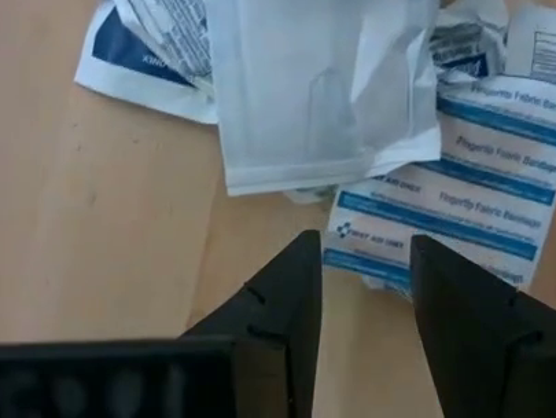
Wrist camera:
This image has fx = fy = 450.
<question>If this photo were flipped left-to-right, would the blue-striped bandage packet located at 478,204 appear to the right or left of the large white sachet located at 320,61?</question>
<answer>Left</answer>
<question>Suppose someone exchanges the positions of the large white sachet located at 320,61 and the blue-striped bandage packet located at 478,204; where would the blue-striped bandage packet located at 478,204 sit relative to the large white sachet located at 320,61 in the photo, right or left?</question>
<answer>Left</answer>
